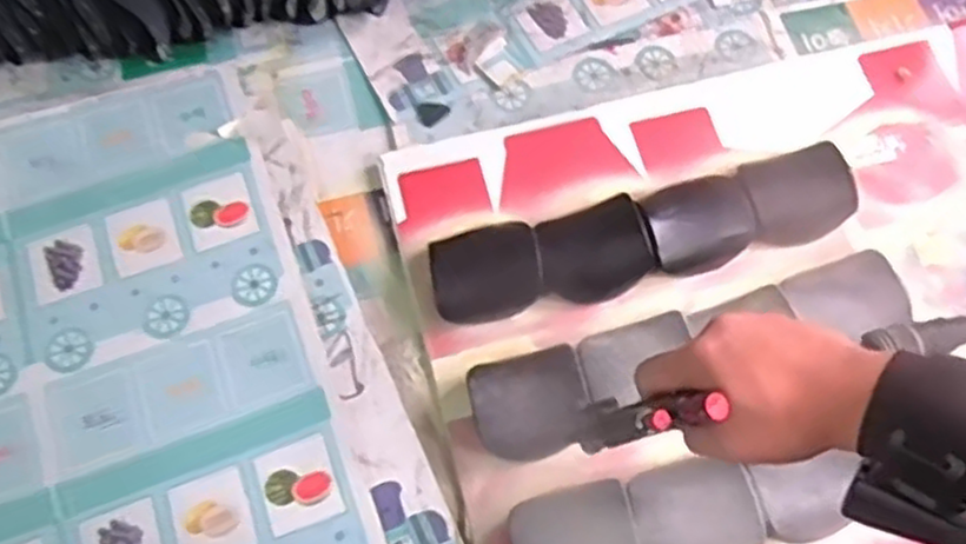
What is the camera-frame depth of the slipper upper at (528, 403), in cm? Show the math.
Opposite edges: (475, 422), (587, 393)
Real size across the view ≈ 9.3 cm
Size in the image = √((587 − 475)² + (422 − 393)²) = 116 px
Focal length ≈ 850 px
Depth = focal length × real size / size in the image = 850 × 9.3 / 116 = 68.1 cm
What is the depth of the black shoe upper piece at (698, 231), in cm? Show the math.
Opposite edges: (654, 242), (754, 209)
Real size across the view ≈ 9.3 cm
Size in the image = √((754 − 654)² + (242 − 209)²) = 105 px
Depth = focal length × real size / size in the image = 850 × 9.3 / 105 = 75.3 cm
